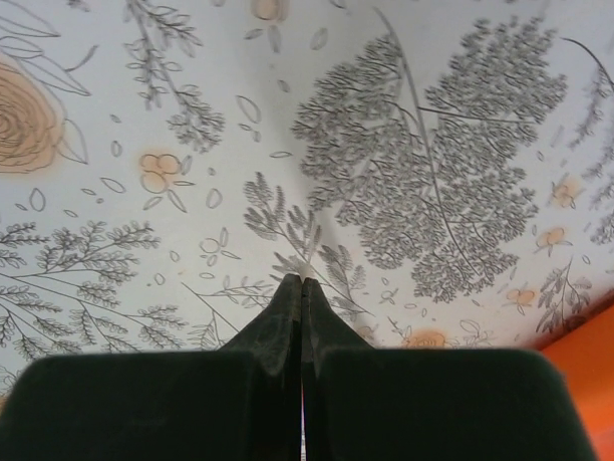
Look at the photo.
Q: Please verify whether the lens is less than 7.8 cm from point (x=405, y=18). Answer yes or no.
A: No
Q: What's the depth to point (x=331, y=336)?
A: Point (x=331, y=336) sits about 8.7 cm away.
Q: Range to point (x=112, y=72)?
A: About 12.0 cm.
